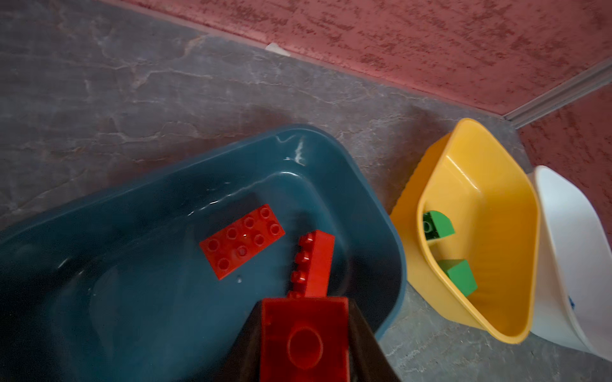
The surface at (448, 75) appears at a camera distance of 40.8 cm.
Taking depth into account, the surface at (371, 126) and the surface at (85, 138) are 31.9 cm apart.
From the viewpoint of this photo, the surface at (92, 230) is 13.1 cm away.
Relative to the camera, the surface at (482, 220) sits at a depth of 33.8 cm.
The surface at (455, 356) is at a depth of 24.7 cm.
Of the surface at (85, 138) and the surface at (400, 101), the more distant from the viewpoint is the surface at (400, 101).
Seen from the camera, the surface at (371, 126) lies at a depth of 32.0 cm.
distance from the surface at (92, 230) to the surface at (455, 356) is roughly 36.1 cm
